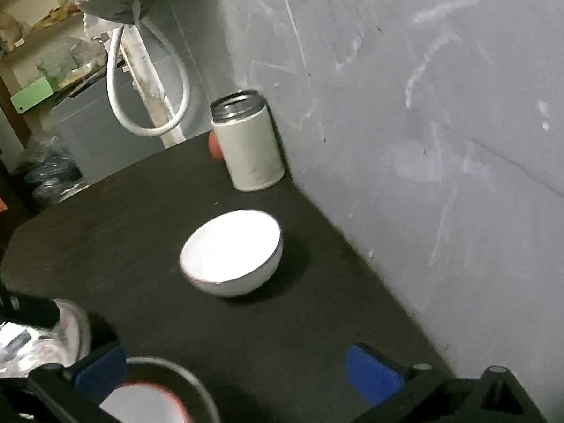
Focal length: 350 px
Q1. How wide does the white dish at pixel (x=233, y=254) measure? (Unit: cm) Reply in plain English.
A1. Width-wise, the white dish at pixel (x=233, y=254) comes in at 8.4 centimetres.

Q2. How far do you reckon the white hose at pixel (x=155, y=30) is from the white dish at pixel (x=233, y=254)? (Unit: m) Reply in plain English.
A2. The vector from the white hose at pixel (x=155, y=30) to the white dish at pixel (x=233, y=254) has a length of 0.552 metres.

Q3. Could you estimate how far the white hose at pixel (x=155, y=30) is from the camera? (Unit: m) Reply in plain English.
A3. The camera sees the white hose at pixel (x=155, y=30) at a depth of 0.563 metres.

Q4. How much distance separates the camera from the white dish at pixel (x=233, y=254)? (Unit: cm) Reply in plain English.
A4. The white dish at pixel (x=233, y=254) sits 28.1 centimetres from the camera.

